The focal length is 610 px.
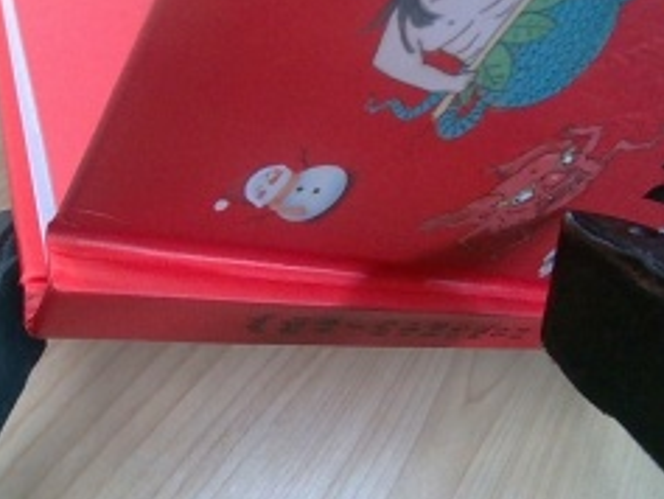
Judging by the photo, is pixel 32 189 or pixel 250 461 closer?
pixel 32 189

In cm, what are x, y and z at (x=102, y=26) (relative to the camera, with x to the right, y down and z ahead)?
(-5.6, -5.4, 14.0)

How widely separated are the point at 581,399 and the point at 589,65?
209 mm

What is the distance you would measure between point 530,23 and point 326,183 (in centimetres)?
3.3

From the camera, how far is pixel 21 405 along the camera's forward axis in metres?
0.137

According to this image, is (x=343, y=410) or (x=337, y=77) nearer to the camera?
(x=337, y=77)

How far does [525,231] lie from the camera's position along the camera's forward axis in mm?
114

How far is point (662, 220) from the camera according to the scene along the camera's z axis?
12.7 cm

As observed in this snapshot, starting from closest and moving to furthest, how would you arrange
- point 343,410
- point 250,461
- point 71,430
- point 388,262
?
1. point 388,262
2. point 71,430
3. point 250,461
4. point 343,410

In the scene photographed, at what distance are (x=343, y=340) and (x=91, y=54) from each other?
8.0cm

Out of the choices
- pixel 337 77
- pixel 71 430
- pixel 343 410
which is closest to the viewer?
pixel 337 77

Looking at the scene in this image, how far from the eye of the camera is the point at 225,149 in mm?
79

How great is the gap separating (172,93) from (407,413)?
163 millimetres

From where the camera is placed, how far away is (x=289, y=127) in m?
0.080

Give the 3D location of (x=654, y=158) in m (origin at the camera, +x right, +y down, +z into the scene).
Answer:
(0.052, -0.015, 0.108)

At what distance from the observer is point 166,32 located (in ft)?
0.214

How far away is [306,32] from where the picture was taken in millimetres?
71

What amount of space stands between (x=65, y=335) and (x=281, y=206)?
3.7cm

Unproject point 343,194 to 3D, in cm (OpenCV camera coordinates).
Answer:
(0.1, -0.8, 9.2)

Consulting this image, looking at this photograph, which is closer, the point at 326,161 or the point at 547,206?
the point at 326,161

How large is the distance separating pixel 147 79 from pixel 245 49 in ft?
0.040

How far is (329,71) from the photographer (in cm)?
7.6

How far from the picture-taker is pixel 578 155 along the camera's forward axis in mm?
101
